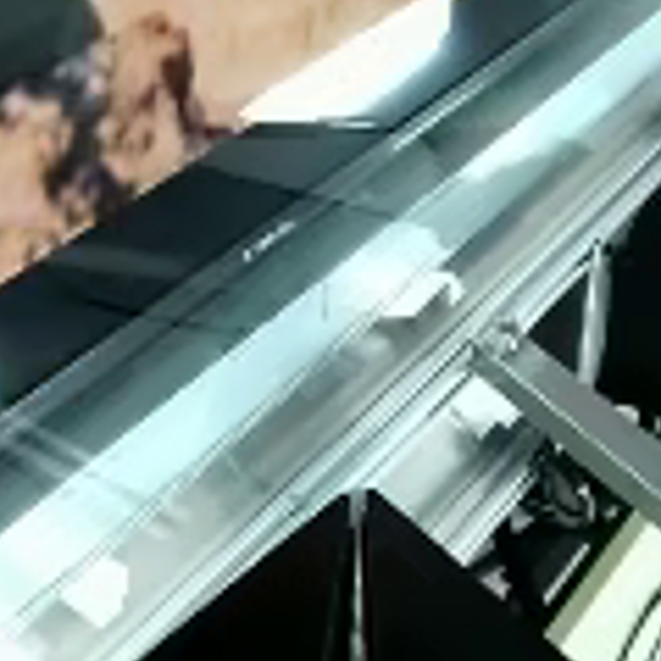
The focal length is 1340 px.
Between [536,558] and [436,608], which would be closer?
[436,608]

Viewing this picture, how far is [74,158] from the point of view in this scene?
0.390m

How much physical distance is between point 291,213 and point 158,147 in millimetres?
87

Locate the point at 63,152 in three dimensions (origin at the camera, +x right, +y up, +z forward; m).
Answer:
(-0.077, 0.051, 0.386)

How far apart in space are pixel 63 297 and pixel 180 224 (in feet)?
0.175

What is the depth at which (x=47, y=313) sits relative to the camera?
40.7 centimetres

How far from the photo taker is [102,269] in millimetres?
420

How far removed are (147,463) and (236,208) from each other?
9.5 centimetres

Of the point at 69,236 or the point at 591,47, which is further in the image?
the point at 591,47

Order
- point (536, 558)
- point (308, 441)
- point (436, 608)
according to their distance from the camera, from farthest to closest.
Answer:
1. point (536, 558)
2. point (308, 441)
3. point (436, 608)

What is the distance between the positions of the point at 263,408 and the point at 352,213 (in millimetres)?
86

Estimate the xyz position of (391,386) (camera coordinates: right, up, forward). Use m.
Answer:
(0.028, -0.025, 0.603)

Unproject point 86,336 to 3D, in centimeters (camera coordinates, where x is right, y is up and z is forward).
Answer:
(-7.8, -0.2, 42.5)

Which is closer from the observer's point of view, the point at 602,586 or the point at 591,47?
the point at 591,47

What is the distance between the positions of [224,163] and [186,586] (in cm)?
16.6

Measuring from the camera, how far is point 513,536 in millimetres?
811

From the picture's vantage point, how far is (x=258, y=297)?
498 millimetres

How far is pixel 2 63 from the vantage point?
35.3 cm

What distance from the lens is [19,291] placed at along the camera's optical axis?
1.289 feet

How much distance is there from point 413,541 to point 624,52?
0.593 metres

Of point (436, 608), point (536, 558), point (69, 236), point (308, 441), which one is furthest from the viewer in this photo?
point (536, 558)

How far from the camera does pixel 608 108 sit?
709 millimetres

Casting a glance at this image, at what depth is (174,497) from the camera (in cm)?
49.0
